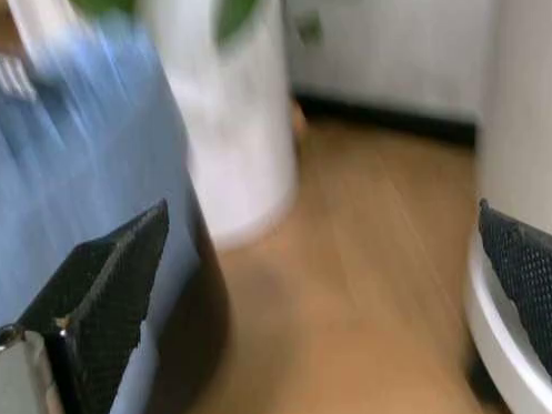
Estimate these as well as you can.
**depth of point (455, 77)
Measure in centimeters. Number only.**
79.5

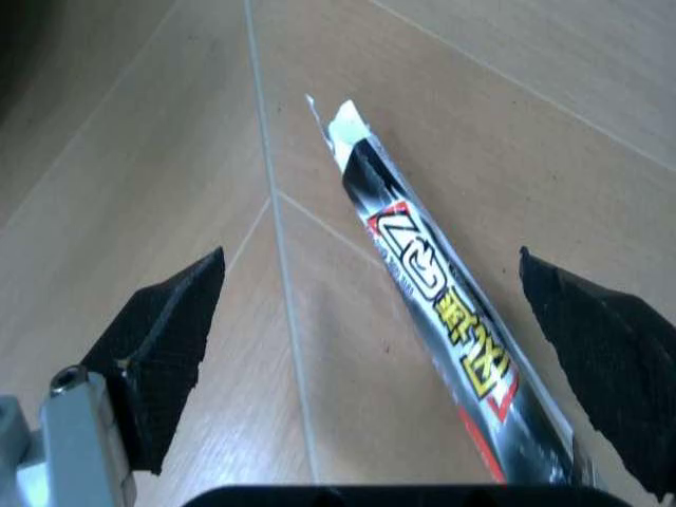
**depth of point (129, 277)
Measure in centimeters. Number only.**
21.9

